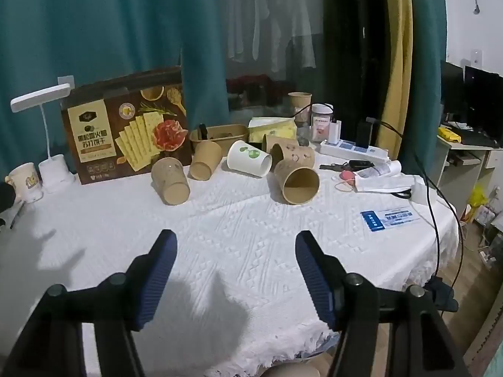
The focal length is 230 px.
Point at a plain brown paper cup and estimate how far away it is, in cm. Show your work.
Location: (209, 154)
Opposite edges: (193, 157), (218, 164)
Apparent size = sqrt((218 - 193)^2 + (164 - 157)^2) = 26 px
True size ≈ 6.2 cm
Distance = focal length * true size / apparent size = 230 * 6.2 / 26 = 54.8 cm
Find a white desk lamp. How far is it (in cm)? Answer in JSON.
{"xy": [55, 174], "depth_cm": 53.6}
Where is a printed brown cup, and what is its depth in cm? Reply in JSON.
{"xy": [167, 174], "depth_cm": 44.8}
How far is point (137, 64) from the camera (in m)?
0.595
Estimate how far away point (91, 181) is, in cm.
55.9
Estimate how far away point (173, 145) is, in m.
0.587
